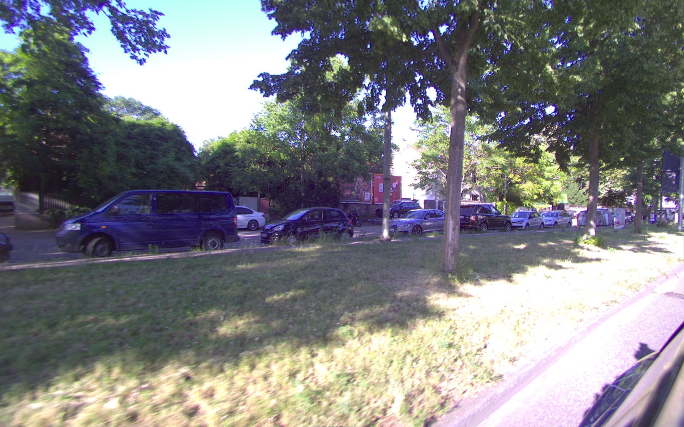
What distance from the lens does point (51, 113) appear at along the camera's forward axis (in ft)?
57.0

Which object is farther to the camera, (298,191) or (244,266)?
(298,191)

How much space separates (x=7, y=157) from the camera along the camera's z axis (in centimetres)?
1509

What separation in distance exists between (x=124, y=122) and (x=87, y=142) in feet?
23.7

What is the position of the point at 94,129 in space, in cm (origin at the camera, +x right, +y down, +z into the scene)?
(-1271, -405, 1853)

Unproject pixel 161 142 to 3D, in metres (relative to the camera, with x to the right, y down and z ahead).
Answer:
(-11.54, -4.26, 23.20)

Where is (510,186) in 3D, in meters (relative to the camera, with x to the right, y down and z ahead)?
(24.48, -3.15, 50.09)

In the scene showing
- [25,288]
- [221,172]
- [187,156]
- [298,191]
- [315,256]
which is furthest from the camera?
[298,191]

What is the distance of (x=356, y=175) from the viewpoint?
89.4 feet

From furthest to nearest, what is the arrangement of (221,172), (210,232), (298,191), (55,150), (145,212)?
(298,191) → (221,172) → (55,150) → (210,232) → (145,212)

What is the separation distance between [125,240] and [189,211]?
1.81 metres

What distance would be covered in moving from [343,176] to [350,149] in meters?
1.84

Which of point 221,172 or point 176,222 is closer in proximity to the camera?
point 176,222

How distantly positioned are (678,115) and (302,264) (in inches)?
907

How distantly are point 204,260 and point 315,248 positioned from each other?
273 cm

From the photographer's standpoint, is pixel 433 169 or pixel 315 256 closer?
pixel 315 256

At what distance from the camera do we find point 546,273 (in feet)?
22.6

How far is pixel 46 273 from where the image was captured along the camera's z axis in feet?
18.6

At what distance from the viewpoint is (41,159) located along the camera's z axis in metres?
16.3

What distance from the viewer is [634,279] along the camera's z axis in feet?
22.0

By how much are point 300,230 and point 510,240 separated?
7744 millimetres

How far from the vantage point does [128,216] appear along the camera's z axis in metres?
9.71

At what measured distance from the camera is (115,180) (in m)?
19.6
